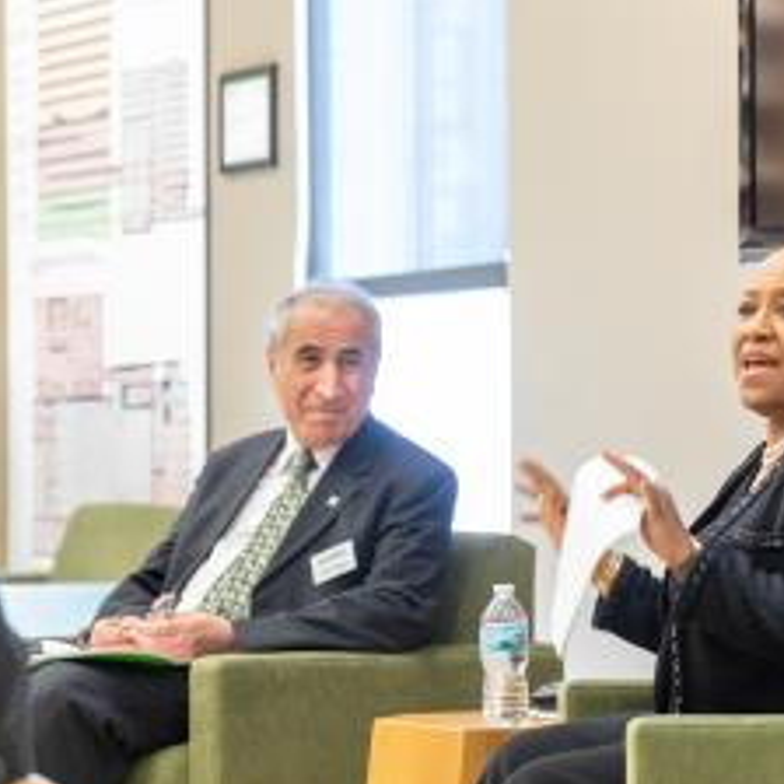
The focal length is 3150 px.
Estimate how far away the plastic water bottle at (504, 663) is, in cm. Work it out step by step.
Opposite edges: (504, 583), (504, 726)
Real size: about 22.8 cm
Apparent size = 726 - 583 = 143 px
Depth = focal length * real size / apparent size = 3150 * 22.8 / 143 = 502.2 cm
